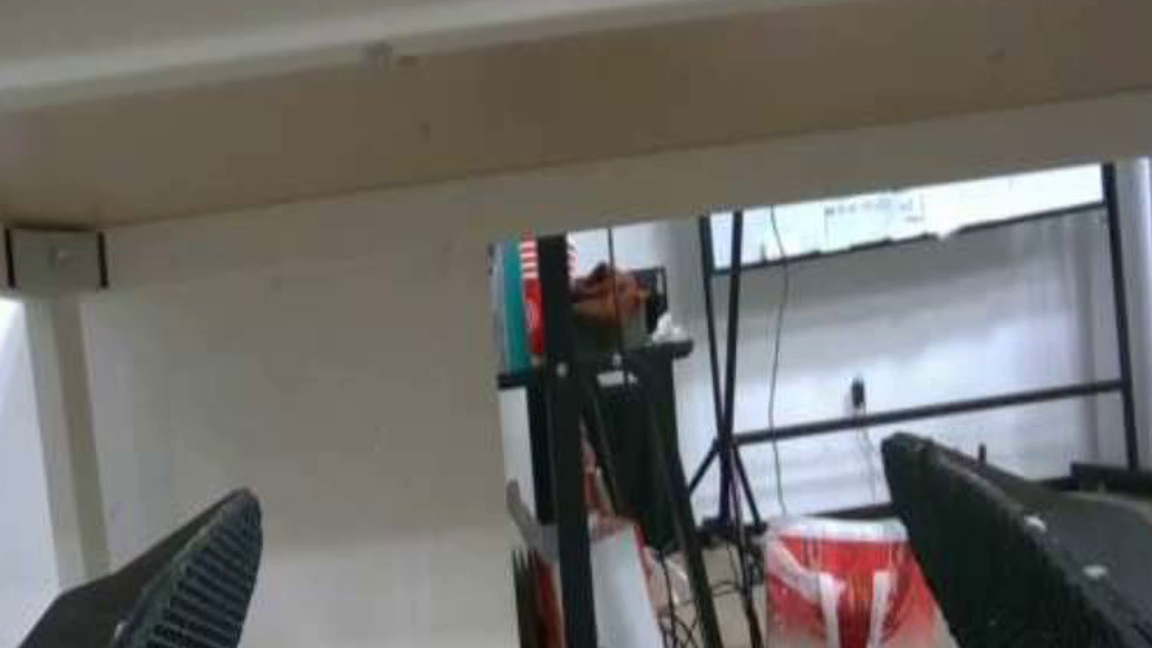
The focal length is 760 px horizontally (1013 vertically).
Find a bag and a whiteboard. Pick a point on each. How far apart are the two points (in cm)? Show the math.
Bag: at (852, 613), depth: about 129.0 cm
Whiteboard: at (800, 234), depth: about 262.3 cm
Difference in the image plane: about 86.1 cm
Depth difference = 262.3 - 129.0 = 133.3 cm
Distance = sqrt(difference in the image plane^2 + depth difference^2) = sqrt(86.1^2 + 133.3^2) = 158.7 cm
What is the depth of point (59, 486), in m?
0.73
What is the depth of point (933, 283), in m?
2.96
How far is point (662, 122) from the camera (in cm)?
61.6
